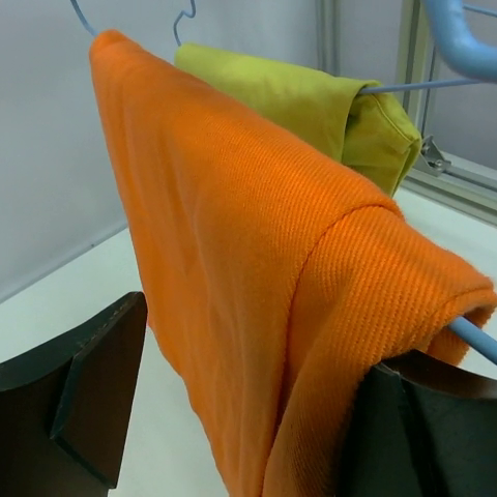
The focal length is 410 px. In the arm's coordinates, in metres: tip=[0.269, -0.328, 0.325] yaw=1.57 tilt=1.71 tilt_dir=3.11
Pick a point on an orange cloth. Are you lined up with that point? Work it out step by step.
Orange cloth: at (288, 274)
Where the gripper would land, going straight down: (223, 301)
Gap right in the image ≈ 0.024 m
Gap up in the image ≈ -0.032 m (measured in the arm's xy plane; from this camera angle, the point appears above the landing spot)
Image right, in the arm's axes = (cos(yaw), sin(yaw)) = (cos(1.57), sin(1.57)) = (0.001, 1.000)
Image up, in the arm's axes = (-sin(yaw), cos(yaw)) = (-1.000, 0.001)
Move = gap right × image right + gap up × image up = 0.024 × (0.001, 1.000) + (-0.032) × (-1.000, 0.001) = (0.032, 0.024) m
Target = tip + move = (0.269, -0.328) + (0.032, 0.024) = (0.301, -0.304) m
Length of the move = √(0.032² + 0.024²) = 0.040 m
Lined up (within 0.02 m)? 0.040 ≥ 0.02, so no
